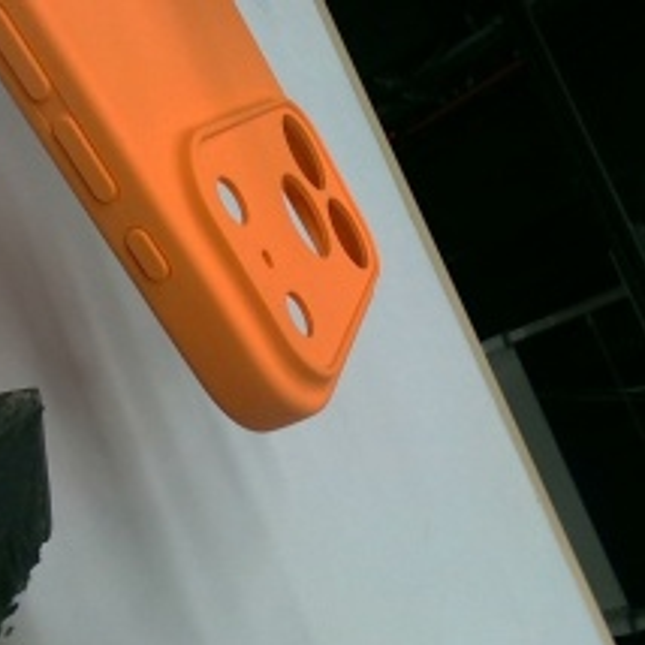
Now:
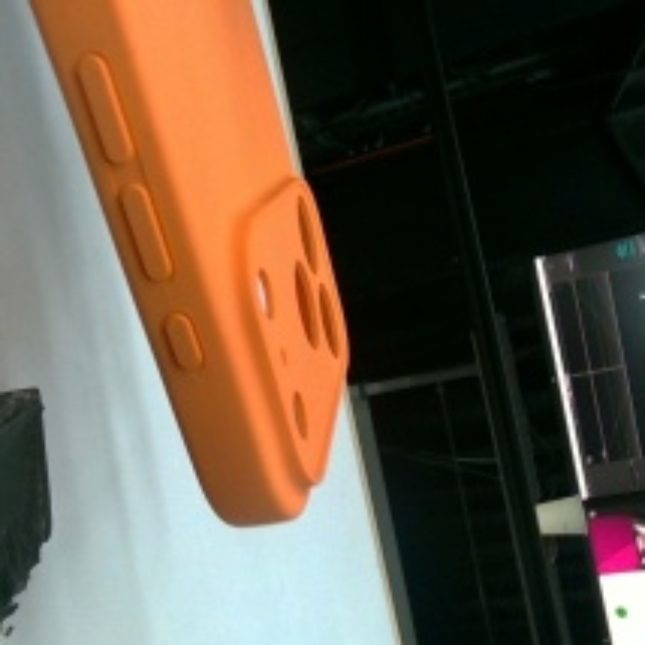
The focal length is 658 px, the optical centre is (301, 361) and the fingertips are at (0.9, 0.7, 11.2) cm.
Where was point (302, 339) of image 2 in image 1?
[303, 246]
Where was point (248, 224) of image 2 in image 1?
[197, 136]
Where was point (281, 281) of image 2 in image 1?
[259, 191]
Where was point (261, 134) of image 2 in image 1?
[223, 59]
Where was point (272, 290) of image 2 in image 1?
[245, 198]
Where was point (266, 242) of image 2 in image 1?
[231, 154]
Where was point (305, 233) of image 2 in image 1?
[300, 149]
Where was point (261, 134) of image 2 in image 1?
[223, 59]
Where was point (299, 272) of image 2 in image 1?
[292, 185]
